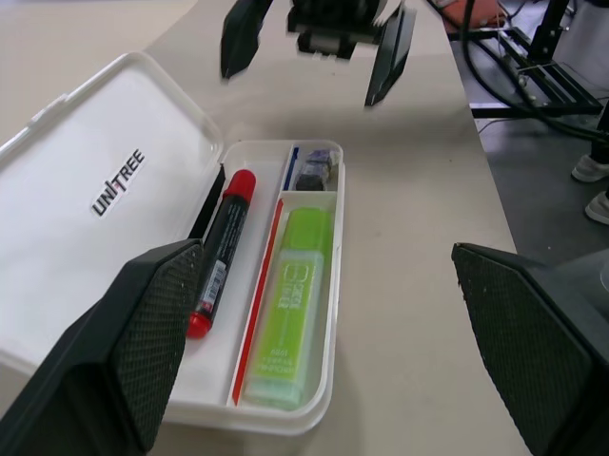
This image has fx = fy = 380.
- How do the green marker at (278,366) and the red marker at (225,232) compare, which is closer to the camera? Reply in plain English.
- The nearer to the camera, of the green marker at (278,366) and the red marker at (225,232), is the green marker.
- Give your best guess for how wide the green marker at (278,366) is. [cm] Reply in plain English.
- The green marker at (278,366) is roughly 2.6 cm across.
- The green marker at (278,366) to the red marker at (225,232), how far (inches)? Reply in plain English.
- Going straight from the green marker at (278,366) to the red marker at (225,232) covers 3.5 in.
